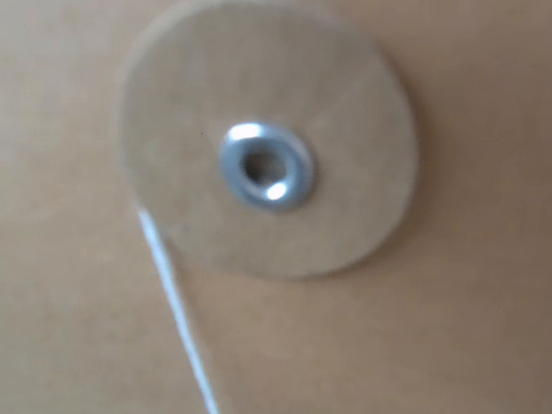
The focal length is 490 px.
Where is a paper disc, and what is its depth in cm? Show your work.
Pixel: (269, 137)
Endpoints: (117, 124), (416, 148)
Size in pixels = √((416 − 117)² + (148 − 124)²) = 300 px
True size ≈ 3.3 cm
Depth = focal length × true size ÷ size in pixels = 490 × 3.3 ÷ 300 = 5.4 cm
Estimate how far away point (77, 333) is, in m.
0.078
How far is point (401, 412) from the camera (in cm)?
7.9
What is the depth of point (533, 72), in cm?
4.8
